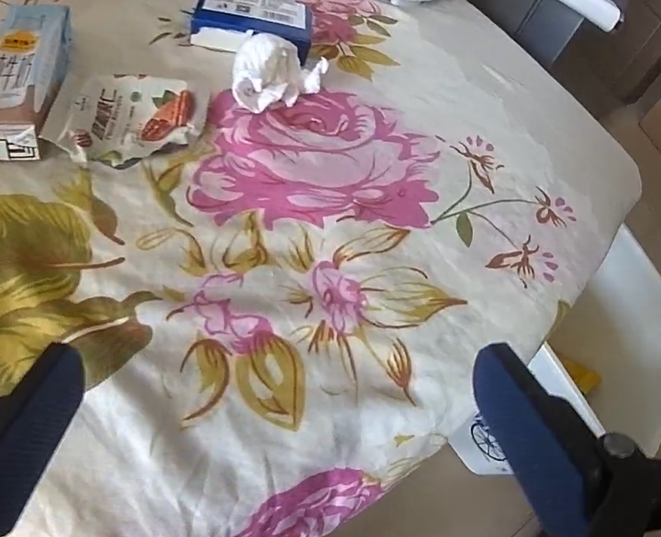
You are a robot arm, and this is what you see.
<question>Is the snack packet located at (136,117) nearer the camera than the blue box located at (253,15), or is it the reverse?</question>
<answer>snack packet</answer>
<question>The milk carton located at (19,83) closer than the surface at (597,296)? True or false?</question>
<answer>true</answer>
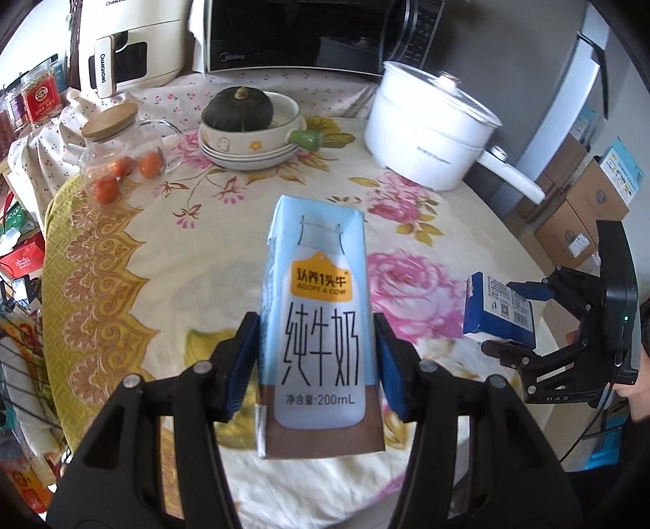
<question>Is the dark green pumpkin located at (240,109) nearer the camera than the flowered tablecloth located at (162,260), or is it the reverse?</question>
<answer>flowered tablecloth</answer>
<question>The surface at (274,440) closer than the white electric pot located at (430,134)? True or false?</question>
<answer>true</answer>
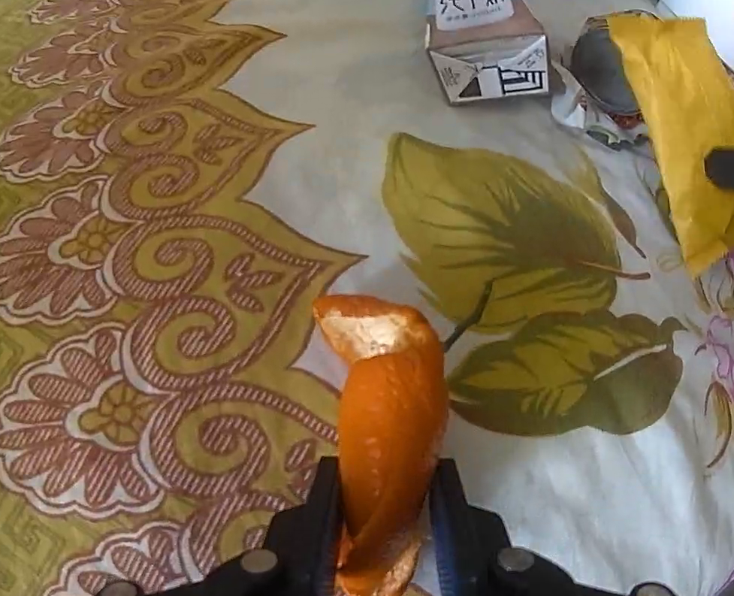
<question>Is the yellow packet located at (687,111) nearer the camera than the curled orange peel located at (390,397), or is it the reverse?</question>
<answer>curled orange peel</answer>
<question>The surface at (571,234) closer than the surface at (566,58)? True or false?</question>
<answer>true</answer>
